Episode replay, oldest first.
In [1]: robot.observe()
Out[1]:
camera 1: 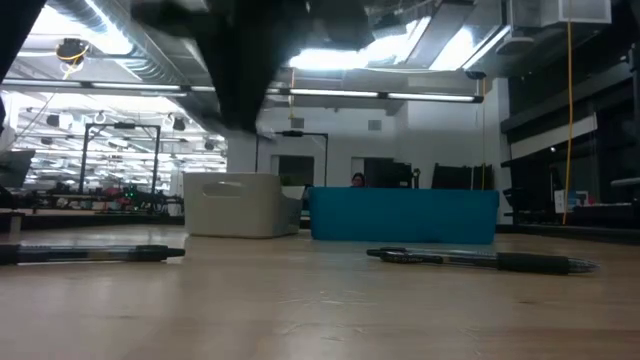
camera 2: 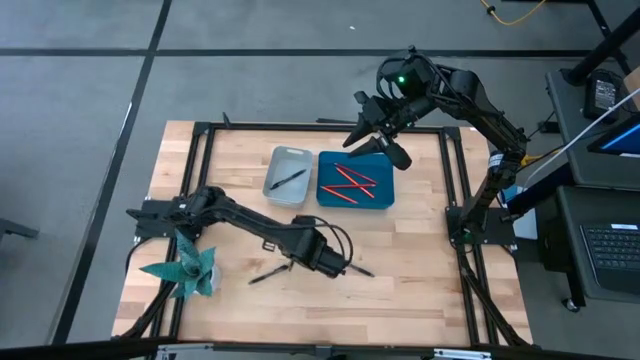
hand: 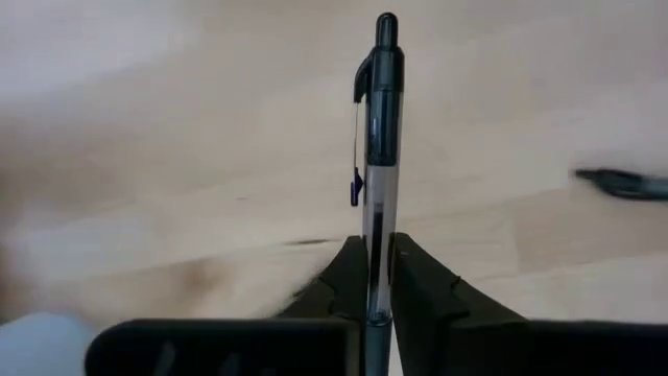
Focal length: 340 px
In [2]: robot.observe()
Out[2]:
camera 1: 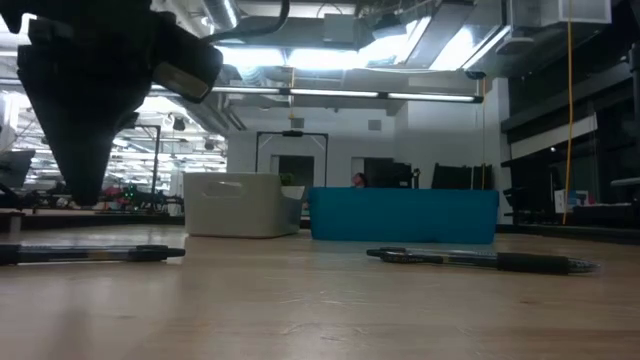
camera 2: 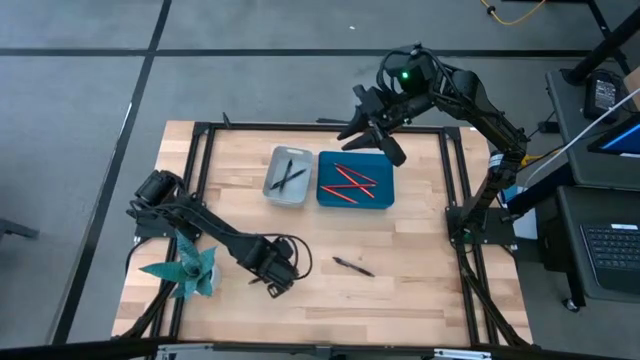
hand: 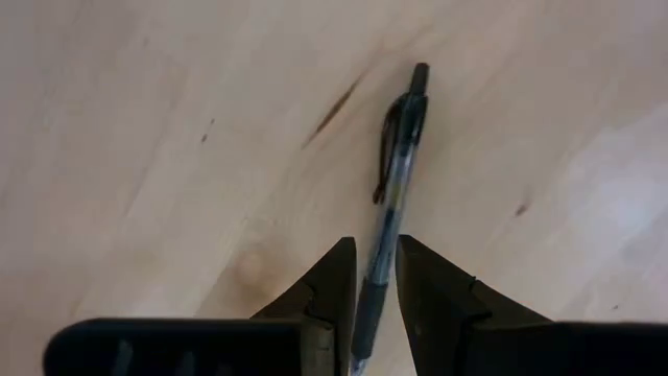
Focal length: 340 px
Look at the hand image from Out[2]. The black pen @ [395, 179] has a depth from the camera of 131 millimetres.
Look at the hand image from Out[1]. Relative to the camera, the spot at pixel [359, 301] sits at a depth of 63 millimetres.
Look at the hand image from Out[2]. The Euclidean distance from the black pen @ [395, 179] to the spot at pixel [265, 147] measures 53 millimetres.
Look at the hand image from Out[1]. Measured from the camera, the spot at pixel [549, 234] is 190 millimetres away.
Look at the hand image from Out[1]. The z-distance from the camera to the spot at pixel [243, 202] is 222 millimetres.
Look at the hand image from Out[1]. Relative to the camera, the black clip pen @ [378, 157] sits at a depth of 96 millimetres.
